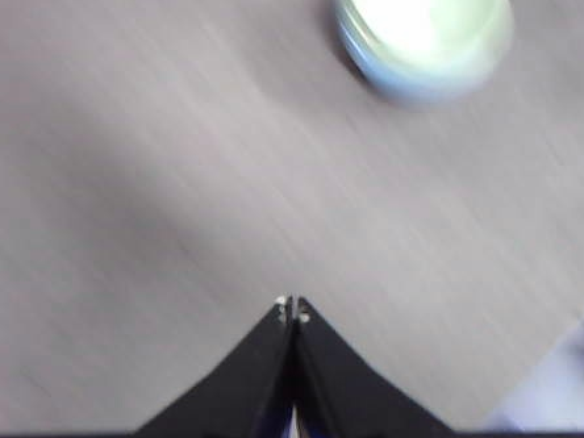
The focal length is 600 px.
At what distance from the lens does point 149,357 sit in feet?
1.55

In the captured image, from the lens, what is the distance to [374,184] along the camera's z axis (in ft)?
1.81

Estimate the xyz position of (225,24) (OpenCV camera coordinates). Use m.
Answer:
(-0.070, -0.205, 0.621)

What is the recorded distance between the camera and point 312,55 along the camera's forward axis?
61.1 cm

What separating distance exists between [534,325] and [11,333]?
1.399 ft

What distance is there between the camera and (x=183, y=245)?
515 millimetres

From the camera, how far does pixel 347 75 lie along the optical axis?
1.975 ft

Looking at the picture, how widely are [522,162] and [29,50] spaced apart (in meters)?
0.49

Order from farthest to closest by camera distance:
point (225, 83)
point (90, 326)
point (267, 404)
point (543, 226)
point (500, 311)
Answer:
point (225, 83), point (543, 226), point (500, 311), point (90, 326), point (267, 404)

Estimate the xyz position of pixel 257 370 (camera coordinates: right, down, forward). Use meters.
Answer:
(-0.006, 0.024, 0.097)

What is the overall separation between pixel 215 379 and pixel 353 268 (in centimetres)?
42.8

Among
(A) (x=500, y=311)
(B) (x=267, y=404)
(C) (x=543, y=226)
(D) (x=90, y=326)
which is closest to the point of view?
(B) (x=267, y=404)

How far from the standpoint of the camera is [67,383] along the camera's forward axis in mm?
463

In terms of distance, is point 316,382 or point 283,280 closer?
point 316,382

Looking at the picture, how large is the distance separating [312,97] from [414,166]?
0.12m

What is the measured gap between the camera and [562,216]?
0.56 meters

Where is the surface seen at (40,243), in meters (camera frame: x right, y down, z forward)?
(-0.213, 0.021, 0.507)

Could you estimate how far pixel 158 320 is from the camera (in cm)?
48.6

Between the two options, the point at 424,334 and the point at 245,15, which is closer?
the point at 424,334

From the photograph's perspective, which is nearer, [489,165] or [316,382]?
[316,382]

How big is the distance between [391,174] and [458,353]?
0.17 m

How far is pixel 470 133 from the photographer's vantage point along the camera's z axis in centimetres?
58.4

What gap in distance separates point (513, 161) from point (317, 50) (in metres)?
0.23
